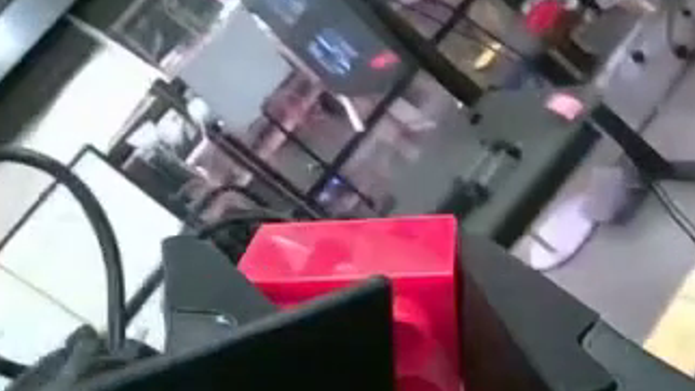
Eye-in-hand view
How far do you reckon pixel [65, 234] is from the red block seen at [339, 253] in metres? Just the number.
3.05
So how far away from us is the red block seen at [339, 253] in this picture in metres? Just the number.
0.11
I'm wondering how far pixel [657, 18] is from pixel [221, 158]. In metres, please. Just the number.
2.19
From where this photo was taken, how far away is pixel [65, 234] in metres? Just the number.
2.94
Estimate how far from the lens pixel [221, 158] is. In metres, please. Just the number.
3.30
